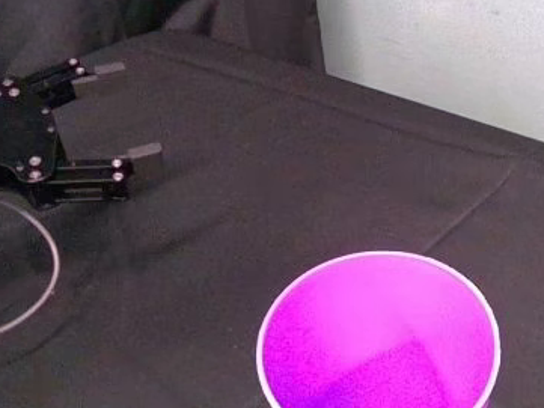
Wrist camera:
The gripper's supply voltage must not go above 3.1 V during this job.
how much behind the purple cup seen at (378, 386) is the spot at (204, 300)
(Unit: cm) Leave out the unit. 21.9
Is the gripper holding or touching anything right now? No, nothing is between its fingers
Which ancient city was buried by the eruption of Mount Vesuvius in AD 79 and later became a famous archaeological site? Pompeii was buried by the eruption of Mount Vesuvius in AD 79.
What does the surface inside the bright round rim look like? Bright magenta with a speckled, darker purple area
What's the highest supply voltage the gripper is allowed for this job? 3.1 V
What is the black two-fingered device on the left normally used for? It is used for gripping and picking up objects.
